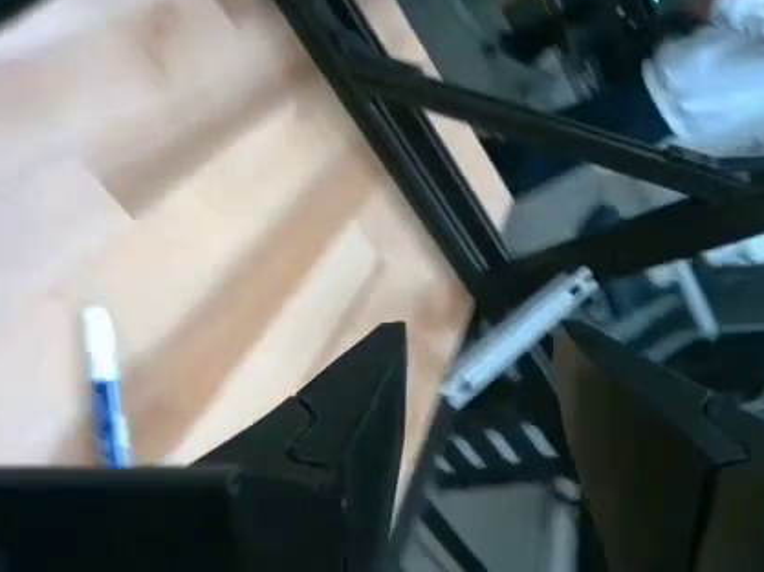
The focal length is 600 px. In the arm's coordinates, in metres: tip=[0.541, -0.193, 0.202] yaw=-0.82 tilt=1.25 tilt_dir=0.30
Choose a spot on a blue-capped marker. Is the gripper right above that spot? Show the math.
Blue-capped marker: at (105, 385)
Where the gripper would land: (5, 523)
Offset right in the picture: about 0.012 m
Offset up in the picture: about 0.056 m
Picture right, in the arm's axes = (cos(yaw), sin(yaw)) = (cos(-0.82), sin(-0.82)) = (0.682, -0.731)
Picture up, in the arm's axes = (-sin(yaw), cos(yaw)) = (0.731, 0.682)
Move = offset right * picture right + offset up * picture up = 0.012 * (0.682, -0.731) + 0.056 * (0.731, 0.682) = (0.049, 0.029) m
Target = tip + move = (0.541, -0.193) + (0.049, 0.029) = (0.590, -0.164) m
Distance to move = sqrt(0.049^2 + 0.029^2) = 0.057 m
Lined up (within 0.02 m)? 0.057 >= 0.02, so no
